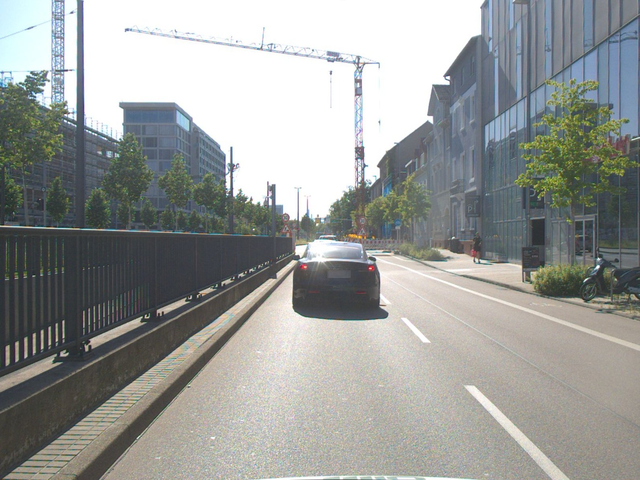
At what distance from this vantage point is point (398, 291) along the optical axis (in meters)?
19.6

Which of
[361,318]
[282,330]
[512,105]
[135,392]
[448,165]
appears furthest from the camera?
[448,165]

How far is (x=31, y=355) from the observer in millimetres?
4429

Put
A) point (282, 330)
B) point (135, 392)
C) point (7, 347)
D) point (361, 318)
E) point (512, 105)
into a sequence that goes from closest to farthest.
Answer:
point (7, 347) < point (135, 392) < point (282, 330) < point (361, 318) < point (512, 105)

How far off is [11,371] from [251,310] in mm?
8320

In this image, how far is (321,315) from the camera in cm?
1288

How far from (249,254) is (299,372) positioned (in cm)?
1028

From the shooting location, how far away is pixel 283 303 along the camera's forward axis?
15.0 meters

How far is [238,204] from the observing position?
230 feet

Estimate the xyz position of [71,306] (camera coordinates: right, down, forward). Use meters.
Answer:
(-1.95, 0.50, 5.15)

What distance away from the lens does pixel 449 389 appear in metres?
6.69

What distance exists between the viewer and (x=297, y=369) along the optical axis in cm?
756

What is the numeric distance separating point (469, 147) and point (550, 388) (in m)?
44.7

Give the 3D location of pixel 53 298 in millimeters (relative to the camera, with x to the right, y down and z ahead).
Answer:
(-1977, 412, 4865)

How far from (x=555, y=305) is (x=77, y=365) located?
13.5 metres

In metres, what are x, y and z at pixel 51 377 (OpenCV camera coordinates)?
(-1.87, 0.91, 4.56)

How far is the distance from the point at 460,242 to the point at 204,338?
1832 inches

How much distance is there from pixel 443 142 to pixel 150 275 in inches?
2204

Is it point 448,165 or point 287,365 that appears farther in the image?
point 448,165

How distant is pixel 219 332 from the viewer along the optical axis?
9297mm

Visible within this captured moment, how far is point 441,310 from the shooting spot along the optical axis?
46.8 ft

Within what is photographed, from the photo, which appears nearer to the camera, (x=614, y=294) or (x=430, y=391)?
(x=430, y=391)

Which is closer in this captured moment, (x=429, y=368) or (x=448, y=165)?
(x=429, y=368)
